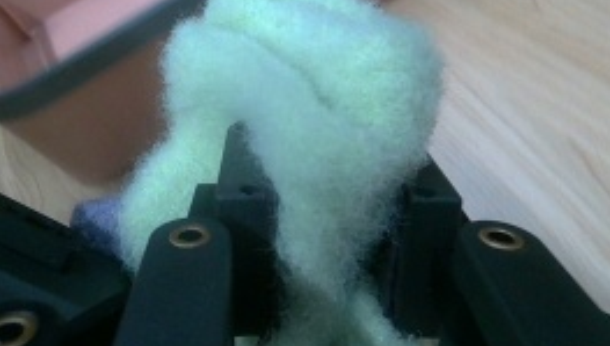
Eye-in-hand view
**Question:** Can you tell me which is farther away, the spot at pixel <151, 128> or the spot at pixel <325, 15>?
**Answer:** the spot at pixel <151, 128>

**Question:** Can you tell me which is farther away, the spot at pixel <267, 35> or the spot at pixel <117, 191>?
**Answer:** the spot at pixel <117, 191>

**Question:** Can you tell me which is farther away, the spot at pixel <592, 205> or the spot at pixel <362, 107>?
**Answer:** the spot at pixel <592, 205>

